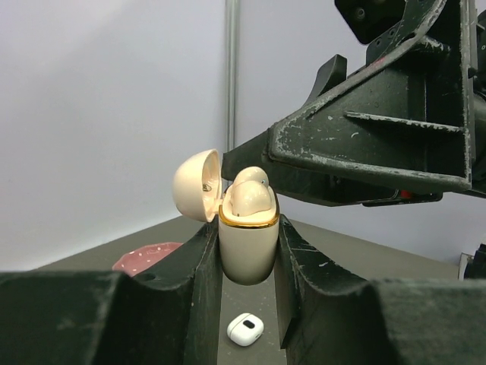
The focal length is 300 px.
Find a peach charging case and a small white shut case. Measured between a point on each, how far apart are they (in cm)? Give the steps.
Peach charging case: at (248, 247), depth ≈ 10.1 cm
Small white shut case: at (245, 329), depth ≈ 43.4 cm
Gap in the image plane ≈ 19.4 cm
Depth gap = 43.4 − 10.1 = 33.3 cm
Distance = √(gap in the image plane² + depth gap²) = √(19.4² + 33.3²) = 38.5 cm
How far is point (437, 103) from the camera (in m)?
0.129
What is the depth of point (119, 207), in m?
0.775
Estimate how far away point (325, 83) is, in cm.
19.3
